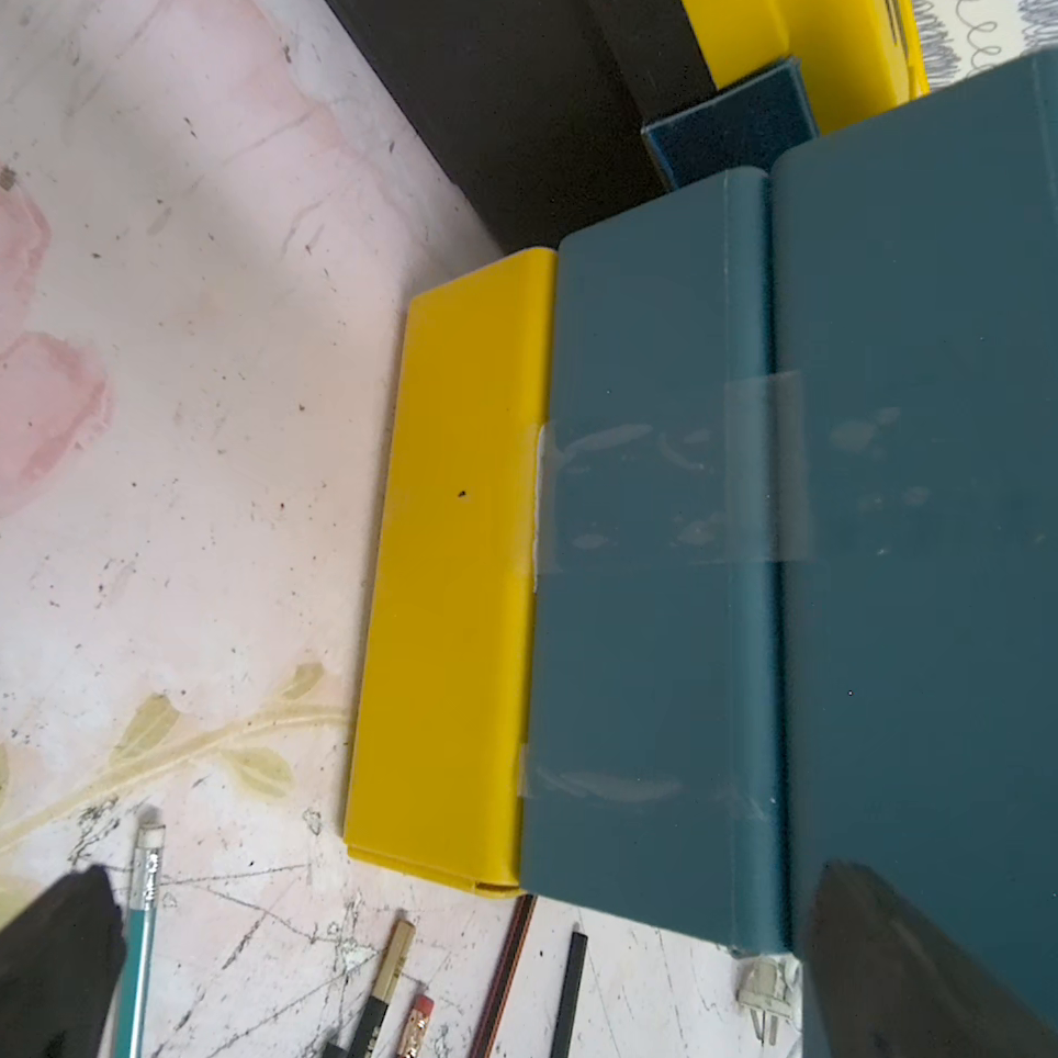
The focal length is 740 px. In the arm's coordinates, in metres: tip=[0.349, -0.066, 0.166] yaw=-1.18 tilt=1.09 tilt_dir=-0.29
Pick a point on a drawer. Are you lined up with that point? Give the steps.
Drawer: pixel (943, 493)
Going straight down, the gripper lands at: (7, 826)
Error right in the image: about 0.111 m
Error up in the image: about 0.069 m
Image right, in the arm's axes = (cos(yaw), sin(yaw)) = (cos(-1.18), sin(-1.18)) = (0.381, -0.925)
Image up, in the arm's axes = (-sin(yaw), cos(yaw)) = (0.925, 0.381)
Move = error right * image right + error up * image up = 0.111 * (0.381, -0.925) + 0.069 * (0.925, 0.381) = (0.106, -0.076) m
New position = tip + move = (0.349, -0.066) + (0.106, -0.076) = (0.455, -0.142) m
Distance to move = sqrt(0.106^2 + (-0.076)^2) = 0.130 m
Lined up (within 0.02 m)? 0.130 >= 0.02, so no
